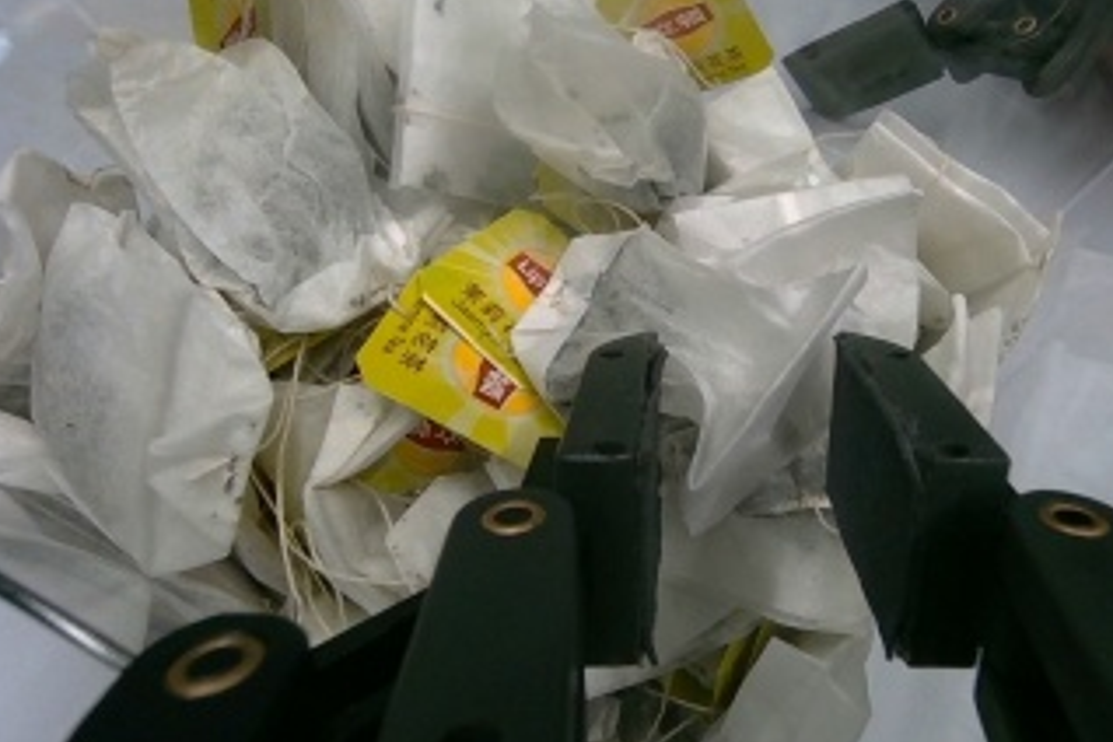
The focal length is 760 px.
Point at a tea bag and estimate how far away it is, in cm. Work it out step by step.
Location: (148, 376)
Opposite edges: (112, 538), (176, 262)
Apparent size = sqrt((176 - 112)**2 + (538 - 262)**2) = 283 px
Actual size ~ 4.1 cm
Depth = focal length * actual size / apparent size = 760 * 4.1 / 283 = 11.0 cm
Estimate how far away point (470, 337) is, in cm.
11.7
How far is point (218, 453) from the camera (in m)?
0.099
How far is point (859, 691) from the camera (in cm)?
10.2
